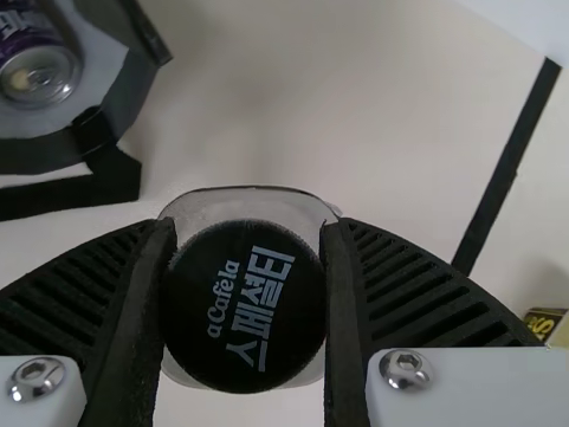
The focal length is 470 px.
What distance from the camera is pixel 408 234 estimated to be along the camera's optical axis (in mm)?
377

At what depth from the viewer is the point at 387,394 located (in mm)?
61

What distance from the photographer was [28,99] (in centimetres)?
30.5

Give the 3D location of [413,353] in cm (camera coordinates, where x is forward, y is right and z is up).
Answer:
(6.6, 1.8, -2.0)

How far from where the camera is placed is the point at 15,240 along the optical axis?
0.337 metres

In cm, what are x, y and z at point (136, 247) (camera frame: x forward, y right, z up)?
(10.3, -3.3, -0.8)

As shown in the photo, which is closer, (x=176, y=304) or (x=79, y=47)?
(x=176, y=304)

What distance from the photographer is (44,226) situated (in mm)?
341

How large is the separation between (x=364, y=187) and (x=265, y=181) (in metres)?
0.081

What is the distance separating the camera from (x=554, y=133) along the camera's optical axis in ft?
1.339

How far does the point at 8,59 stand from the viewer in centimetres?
27.4

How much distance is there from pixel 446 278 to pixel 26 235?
0.332 metres

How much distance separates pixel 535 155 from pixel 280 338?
383mm

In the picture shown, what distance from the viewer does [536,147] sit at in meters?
0.404

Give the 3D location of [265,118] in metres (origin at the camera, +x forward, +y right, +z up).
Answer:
(0.376, -0.015, 0.077)

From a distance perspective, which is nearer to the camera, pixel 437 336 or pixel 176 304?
pixel 437 336

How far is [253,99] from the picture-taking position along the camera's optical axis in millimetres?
377

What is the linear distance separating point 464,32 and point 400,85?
3.28 inches

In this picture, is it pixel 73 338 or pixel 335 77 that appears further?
pixel 335 77

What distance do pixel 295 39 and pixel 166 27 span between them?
107 millimetres

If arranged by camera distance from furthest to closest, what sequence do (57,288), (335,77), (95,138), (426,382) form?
(335,77), (95,138), (57,288), (426,382)

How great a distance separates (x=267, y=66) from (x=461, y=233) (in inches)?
8.32

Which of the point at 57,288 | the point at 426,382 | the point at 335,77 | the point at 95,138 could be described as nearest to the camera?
the point at 426,382
